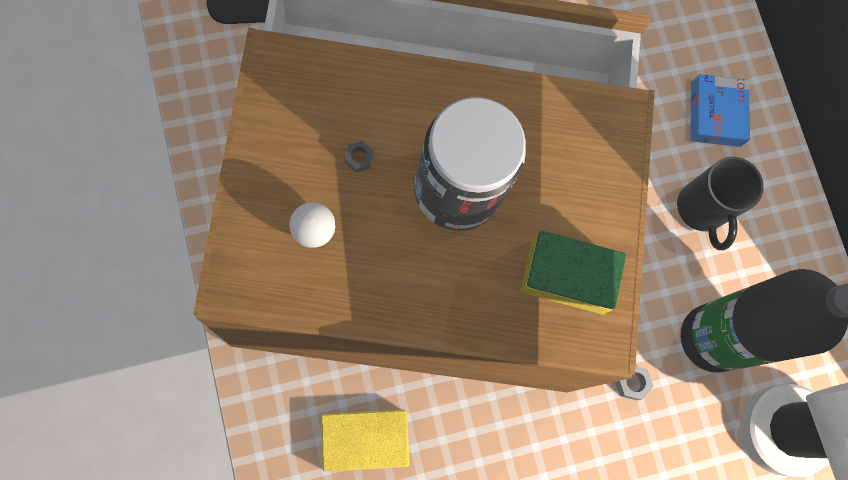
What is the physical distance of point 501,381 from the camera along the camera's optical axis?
1047mm

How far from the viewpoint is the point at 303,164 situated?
85.3 cm

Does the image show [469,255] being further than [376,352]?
No

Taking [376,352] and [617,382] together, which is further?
[617,382]

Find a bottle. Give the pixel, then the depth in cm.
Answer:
(767, 322), 87.9 cm

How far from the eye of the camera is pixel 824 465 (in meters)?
1.052

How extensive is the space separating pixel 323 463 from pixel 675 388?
446mm

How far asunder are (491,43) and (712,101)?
0.345 m

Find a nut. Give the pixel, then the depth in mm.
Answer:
(642, 389), 1071 mm

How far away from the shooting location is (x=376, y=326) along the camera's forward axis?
0.823 m

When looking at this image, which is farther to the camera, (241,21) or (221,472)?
(221,472)

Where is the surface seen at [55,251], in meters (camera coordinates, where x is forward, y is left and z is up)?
(1.908, 0.809, -0.025)

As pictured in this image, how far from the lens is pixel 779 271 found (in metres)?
1.138

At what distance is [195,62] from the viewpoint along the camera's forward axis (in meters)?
1.136

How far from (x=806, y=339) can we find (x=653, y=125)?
1.335 feet

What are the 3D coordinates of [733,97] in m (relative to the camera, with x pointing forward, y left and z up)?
(1.157, -0.412, 0.190)

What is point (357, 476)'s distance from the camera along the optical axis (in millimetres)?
1036

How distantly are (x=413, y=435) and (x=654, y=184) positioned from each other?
45.5 cm

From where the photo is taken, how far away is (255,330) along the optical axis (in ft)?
2.784
